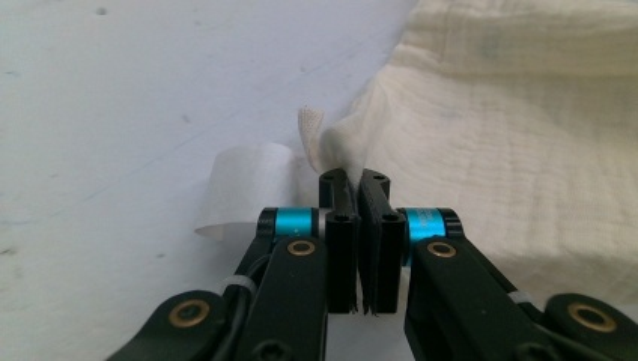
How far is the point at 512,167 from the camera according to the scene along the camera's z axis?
0.459 feet

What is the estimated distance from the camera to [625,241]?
0.112 meters

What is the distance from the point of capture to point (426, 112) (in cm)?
16.1

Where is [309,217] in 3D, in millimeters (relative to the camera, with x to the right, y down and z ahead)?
(-2, 10, 84)

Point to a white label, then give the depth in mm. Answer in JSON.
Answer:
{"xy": [246, 187], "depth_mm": 99}

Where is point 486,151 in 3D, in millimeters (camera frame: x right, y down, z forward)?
(76, -13, 146)

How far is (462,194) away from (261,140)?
9.0 cm

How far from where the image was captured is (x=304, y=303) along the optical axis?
57 mm

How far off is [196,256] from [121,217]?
0.119 feet

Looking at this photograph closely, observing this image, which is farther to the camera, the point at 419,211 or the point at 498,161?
the point at 498,161

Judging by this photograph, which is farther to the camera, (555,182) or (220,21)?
(220,21)

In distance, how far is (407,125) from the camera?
6.00 inches

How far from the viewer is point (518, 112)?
164mm

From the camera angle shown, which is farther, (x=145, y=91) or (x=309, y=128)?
(x=145, y=91)

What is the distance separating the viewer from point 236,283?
67mm

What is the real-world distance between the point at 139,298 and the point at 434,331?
0.330 ft

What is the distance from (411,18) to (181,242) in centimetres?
17.3

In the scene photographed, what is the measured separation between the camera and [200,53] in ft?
0.588
